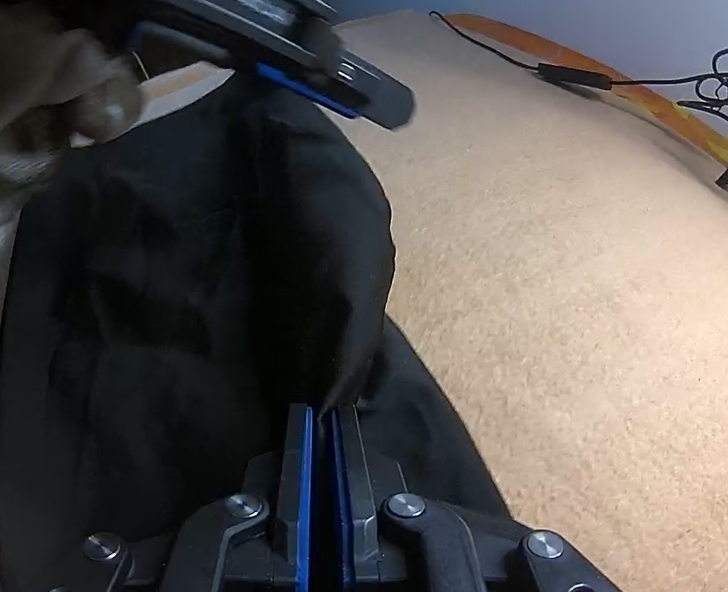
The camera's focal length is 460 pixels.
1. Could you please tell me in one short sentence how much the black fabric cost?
I'm afraid the photo can't show how much the black fabric cost.
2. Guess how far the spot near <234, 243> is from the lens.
8.0 inches, roughly.
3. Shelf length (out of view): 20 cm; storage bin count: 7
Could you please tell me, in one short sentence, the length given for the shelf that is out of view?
The shelf's length is given as 20 cm.
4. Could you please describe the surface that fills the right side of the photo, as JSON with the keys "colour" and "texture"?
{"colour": "beige", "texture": "speckled"}
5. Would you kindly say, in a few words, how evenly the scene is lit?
Unevenly, brighter on the right
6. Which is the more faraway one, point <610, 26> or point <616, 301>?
Point <610, 26>, I'd say.
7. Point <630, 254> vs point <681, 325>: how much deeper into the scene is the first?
Looks like 1.1 inches.
